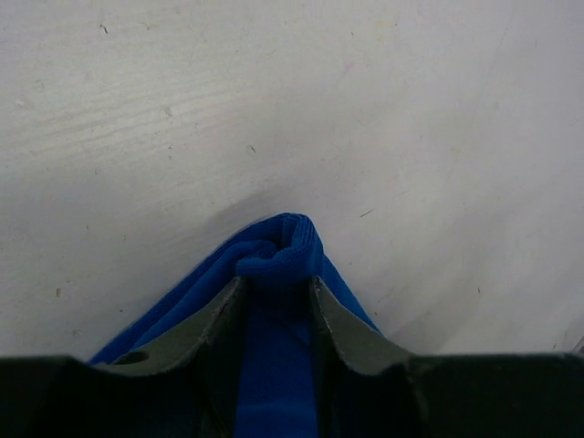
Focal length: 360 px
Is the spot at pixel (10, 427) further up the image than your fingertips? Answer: No.
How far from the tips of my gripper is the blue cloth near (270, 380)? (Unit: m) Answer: Roughly 0.066 m.
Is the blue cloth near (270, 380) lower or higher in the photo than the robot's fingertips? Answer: Lower.
